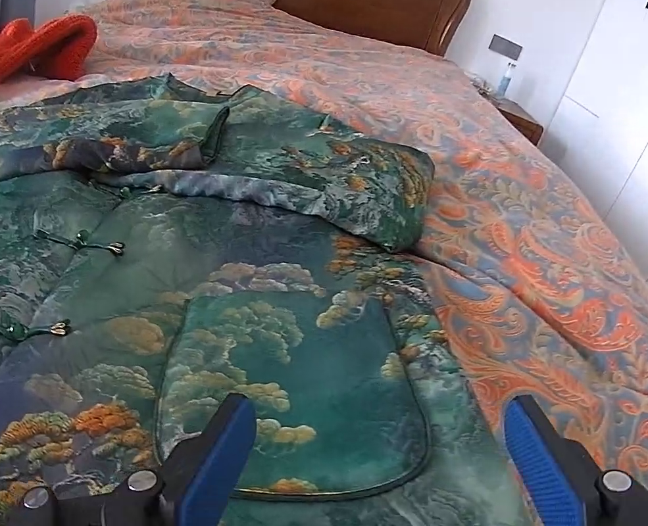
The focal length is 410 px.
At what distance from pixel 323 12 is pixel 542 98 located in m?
1.350

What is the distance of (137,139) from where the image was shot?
39.0 centimetres

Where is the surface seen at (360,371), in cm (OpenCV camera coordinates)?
(2.1, 6.4, 23.3)

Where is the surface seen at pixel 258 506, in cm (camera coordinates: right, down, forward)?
(-3.3, 10.8, 15.8)

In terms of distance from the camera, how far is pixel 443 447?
191 millimetres

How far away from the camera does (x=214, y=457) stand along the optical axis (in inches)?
3.20

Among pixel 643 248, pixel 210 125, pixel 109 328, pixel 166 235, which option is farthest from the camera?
pixel 643 248

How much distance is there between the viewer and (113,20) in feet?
3.802

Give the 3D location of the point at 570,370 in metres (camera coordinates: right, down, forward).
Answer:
(0.213, 0.092, 0.297)

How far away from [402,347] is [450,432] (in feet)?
0.236

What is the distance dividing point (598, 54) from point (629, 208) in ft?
3.190

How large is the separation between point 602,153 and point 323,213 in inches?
72.81

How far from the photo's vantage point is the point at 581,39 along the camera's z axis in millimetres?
1734

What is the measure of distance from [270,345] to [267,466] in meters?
0.080

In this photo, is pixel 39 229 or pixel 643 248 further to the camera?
pixel 643 248

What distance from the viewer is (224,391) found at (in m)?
0.206

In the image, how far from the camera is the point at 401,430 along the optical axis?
198 millimetres

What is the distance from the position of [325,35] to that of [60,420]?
1487 mm

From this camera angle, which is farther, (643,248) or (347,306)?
(643,248)

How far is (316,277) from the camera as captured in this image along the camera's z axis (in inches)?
11.90

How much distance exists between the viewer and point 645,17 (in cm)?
122.9

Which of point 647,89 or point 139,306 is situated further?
point 647,89

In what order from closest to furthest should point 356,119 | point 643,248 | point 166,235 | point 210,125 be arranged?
point 166,235
point 210,125
point 356,119
point 643,248
